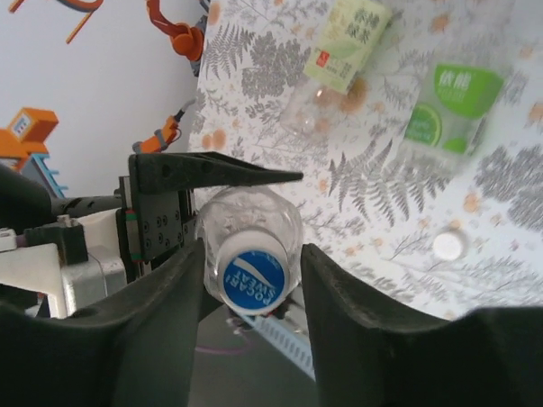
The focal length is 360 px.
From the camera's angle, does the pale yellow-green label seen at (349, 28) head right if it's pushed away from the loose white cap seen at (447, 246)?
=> no
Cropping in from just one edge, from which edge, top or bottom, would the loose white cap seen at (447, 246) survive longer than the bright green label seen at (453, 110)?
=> top
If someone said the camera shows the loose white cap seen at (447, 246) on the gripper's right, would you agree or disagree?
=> agree
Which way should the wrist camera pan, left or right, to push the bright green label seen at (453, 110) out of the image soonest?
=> left
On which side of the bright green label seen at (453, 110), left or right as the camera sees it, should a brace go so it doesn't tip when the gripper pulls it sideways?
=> left
